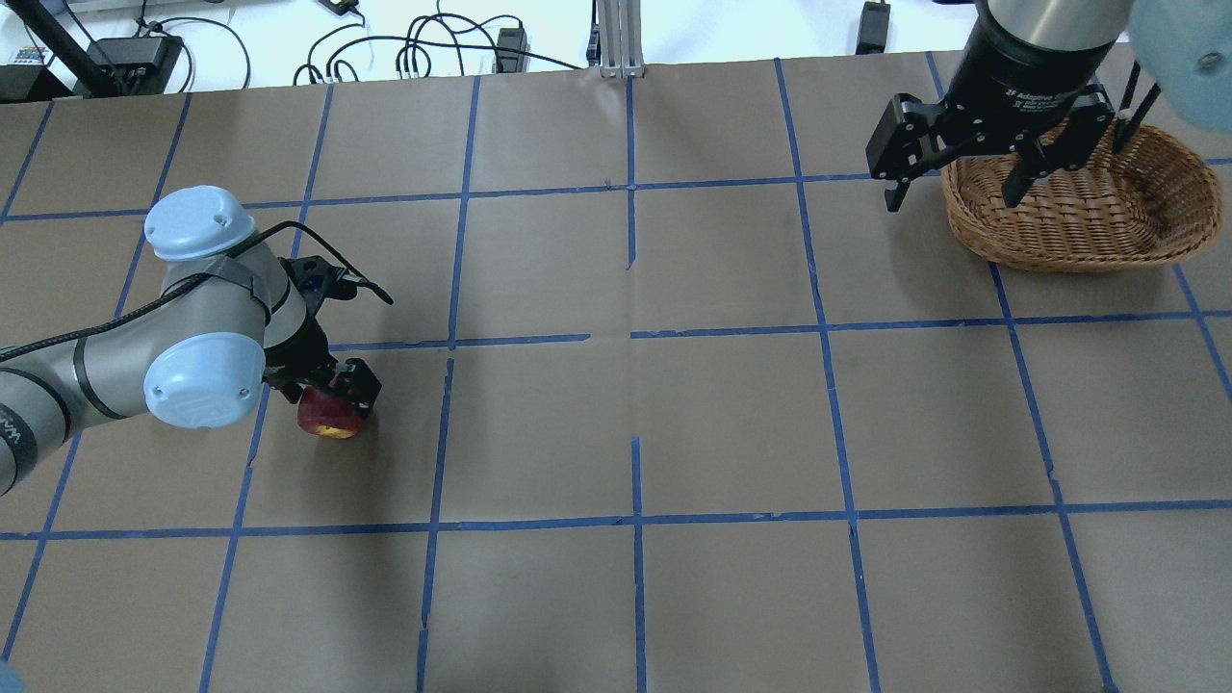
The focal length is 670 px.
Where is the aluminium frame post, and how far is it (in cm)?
(620, 23), 97.4 cm
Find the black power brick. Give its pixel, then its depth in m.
(873, 32), 1.154 m
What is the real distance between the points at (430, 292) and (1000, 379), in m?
0.749
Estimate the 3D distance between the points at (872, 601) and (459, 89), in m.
0.941
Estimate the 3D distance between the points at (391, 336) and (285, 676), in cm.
41.5
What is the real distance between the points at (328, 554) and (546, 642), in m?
0.278
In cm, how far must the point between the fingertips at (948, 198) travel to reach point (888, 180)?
6.4
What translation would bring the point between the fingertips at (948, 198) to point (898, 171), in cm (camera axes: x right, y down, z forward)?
-5.8, -1.1, -4.3
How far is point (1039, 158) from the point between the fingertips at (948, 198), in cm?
7.6
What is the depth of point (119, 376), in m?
0.499
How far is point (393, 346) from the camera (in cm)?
89.8
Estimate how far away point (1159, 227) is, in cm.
88.8
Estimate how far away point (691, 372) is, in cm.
86.2
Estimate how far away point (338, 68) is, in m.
1.191
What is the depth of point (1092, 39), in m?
0.365
